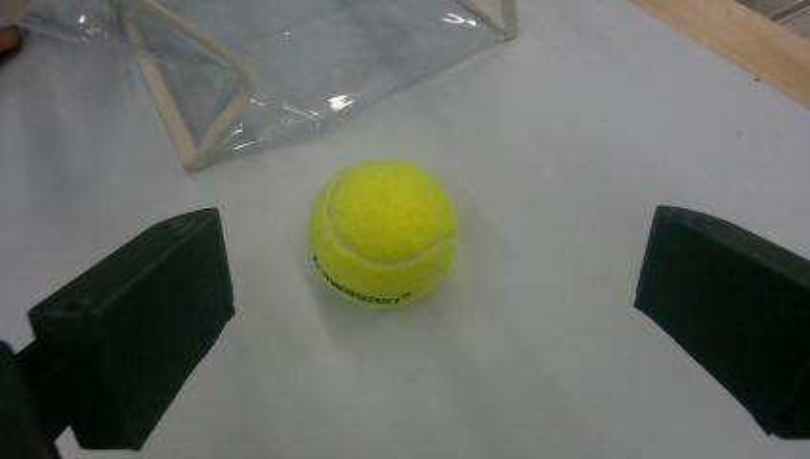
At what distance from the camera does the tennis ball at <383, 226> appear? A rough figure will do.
Approximately 0.16 metres.

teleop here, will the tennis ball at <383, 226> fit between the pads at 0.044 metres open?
No.

